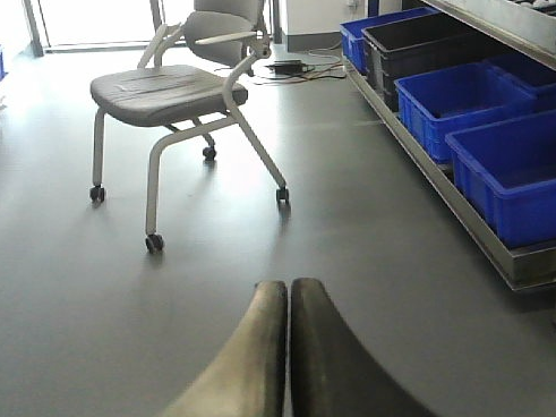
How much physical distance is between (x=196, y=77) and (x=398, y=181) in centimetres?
83.5

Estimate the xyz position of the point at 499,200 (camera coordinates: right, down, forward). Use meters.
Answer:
(0.511, -0.020, 1.293)

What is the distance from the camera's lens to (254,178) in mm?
2194

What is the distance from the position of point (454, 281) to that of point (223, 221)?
0.782m

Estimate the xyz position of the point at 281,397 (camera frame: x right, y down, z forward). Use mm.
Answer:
(1, 29, 89)

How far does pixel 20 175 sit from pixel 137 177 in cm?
49.8

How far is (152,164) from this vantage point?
172.0 cm

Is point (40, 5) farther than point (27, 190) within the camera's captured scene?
Yes

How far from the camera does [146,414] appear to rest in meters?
1.274

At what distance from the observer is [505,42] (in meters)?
1.234

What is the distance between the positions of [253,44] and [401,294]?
86.7 centimetres

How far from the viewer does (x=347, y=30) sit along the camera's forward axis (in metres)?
2.633

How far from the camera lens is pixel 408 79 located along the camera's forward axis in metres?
1.969

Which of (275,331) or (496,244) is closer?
(275,331)

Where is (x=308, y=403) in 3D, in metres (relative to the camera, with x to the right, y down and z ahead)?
(0.005, 0.029, 0.086)

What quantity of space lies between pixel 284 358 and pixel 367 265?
1611 millimetres

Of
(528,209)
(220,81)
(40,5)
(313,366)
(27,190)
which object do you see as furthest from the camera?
(40,5)

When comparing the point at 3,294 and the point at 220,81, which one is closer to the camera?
the point at 3,294

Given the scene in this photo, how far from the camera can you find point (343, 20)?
367.0 centimetres

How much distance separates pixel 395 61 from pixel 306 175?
543 millimetres

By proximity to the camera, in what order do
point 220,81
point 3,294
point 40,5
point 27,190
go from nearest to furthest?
point 3,294 < point 220,81 < point 27,190 < point 40,5

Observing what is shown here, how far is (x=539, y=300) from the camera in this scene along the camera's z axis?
1.508 metres

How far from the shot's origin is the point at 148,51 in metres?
2.063
